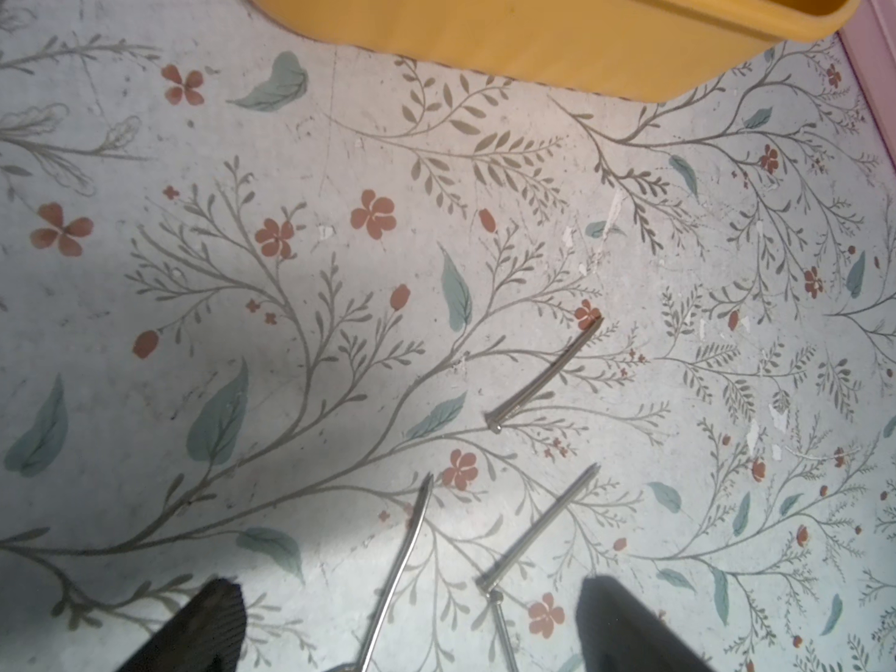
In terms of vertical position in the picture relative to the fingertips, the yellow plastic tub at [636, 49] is further up.
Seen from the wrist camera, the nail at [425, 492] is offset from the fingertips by 0.7 cm right.
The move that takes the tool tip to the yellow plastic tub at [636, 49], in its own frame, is 8.3 cm right, 11.7 cm up and 11.9 cm forward.
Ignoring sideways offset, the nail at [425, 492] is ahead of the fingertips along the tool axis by 5.4 cm.
